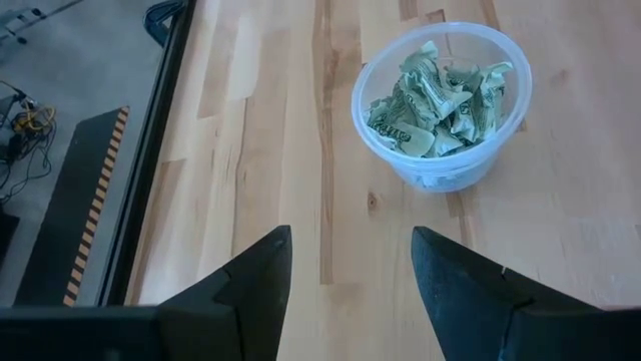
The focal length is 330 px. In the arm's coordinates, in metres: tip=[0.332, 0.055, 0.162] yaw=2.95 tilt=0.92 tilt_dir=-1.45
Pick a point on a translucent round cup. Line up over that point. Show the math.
Translucent round cup: at (471, 41)
Where the gripper would land: (419, 306)
Gap right in the image ≈ 0.068 m
Gap up in the image ≈ 0.146 m
Image right, in the arm's axes = (cos(yaw), sin(yaw)) = (cos(2.95), sin(2.95)) = (-0.982, 0.190)
Image up, in the arm's axes = (-sin(yaw), cos(yaw)) = (-0.190, -0.982)
Move = gap right × image right + gap up × image up = 0.068 × (-0.982, 0.190) + 0.146 × (-0.190, -0.982) = (-0.095, -0.130) m
Goal = tip + move = (0.332, 0.055) + (-0.095, -0.130) = (0.237, -0.075) m
Distance to move = √((-0.095)² + (-0.130)²) = 0.161 m
Lined up before the move (within 0.02 m)? 0.161 ≥ 0.02, so no
